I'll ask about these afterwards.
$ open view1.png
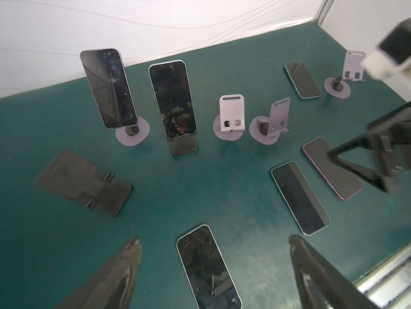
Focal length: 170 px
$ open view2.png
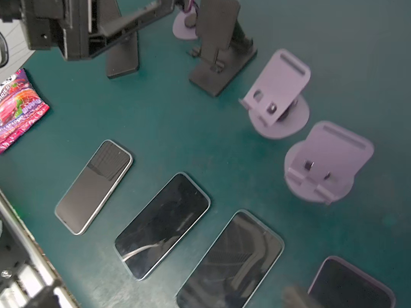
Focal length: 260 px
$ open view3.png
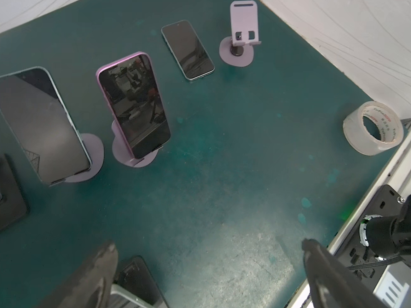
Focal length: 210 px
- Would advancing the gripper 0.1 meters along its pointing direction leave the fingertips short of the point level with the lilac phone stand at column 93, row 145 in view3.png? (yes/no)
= Yes
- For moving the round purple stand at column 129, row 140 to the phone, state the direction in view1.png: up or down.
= down
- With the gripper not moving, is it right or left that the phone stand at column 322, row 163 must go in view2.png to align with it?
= left
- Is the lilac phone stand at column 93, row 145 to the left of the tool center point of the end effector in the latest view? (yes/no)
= Yes
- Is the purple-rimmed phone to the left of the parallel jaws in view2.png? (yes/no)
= No
